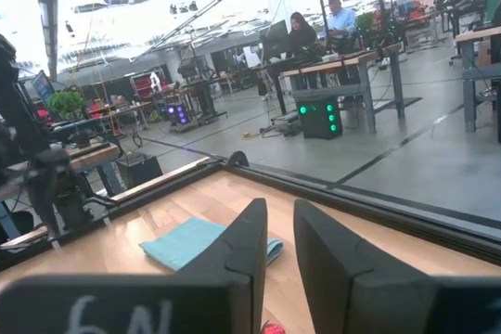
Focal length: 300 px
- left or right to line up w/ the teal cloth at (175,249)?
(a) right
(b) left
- b
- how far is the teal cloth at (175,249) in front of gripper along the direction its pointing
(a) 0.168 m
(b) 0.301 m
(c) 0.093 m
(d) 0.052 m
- b
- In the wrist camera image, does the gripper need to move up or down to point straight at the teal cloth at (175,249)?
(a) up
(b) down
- b
